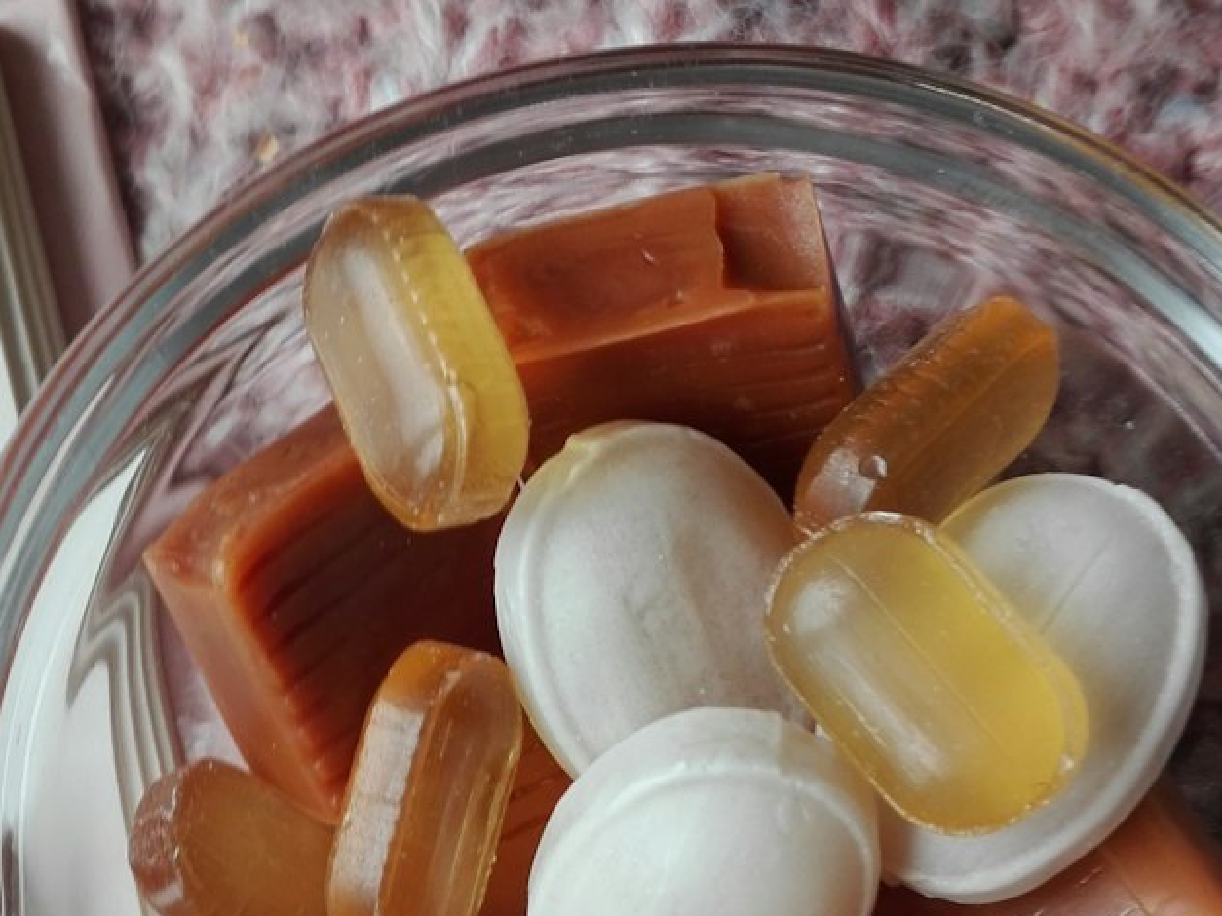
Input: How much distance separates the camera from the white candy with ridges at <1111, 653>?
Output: The camera is 201 mm from the white candy with ridges at <1111, 653>.
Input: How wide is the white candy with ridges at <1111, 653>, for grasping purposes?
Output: Somewhere near 17 mm.
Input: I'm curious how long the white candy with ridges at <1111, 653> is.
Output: 24 mm, roughly.
